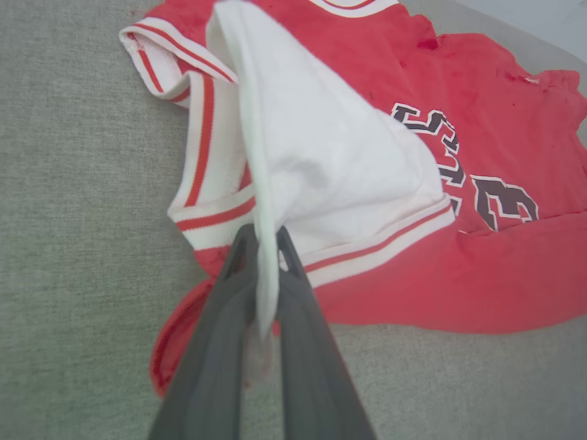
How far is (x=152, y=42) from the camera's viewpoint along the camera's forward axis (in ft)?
0.50

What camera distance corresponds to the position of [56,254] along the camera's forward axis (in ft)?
0.38

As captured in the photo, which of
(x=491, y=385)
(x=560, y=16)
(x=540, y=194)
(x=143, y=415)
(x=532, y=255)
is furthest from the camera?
(x=560, y=16)

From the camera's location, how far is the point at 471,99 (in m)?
0.25

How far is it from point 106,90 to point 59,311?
0.342ft

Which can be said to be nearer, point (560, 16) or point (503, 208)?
point (503, 208)

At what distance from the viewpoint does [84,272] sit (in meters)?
0.12

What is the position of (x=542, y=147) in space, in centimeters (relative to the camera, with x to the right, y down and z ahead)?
(23.4, -6.8, 28.5)

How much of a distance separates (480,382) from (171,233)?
0.20 m

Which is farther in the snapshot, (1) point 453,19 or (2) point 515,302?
(1) point 453,19

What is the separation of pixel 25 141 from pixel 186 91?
0.07m

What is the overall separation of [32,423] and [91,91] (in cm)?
14.2

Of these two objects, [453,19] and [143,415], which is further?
[453,19]

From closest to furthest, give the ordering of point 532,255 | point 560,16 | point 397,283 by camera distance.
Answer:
point 397,283 → point 532,255 → point 560,16

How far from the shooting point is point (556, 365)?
0.747 ft

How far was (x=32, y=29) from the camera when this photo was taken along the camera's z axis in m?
0.14

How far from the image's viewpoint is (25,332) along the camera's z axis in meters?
0.11

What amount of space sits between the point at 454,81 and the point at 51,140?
0.928 ft

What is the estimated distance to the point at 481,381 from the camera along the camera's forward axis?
193mm

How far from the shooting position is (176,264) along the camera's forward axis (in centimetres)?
13.3

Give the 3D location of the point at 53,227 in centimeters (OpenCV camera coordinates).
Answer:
(-9.9, 0.3, 11.7)

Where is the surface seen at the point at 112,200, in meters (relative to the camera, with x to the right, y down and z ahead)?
(-0.081, -0.009, 0.129)
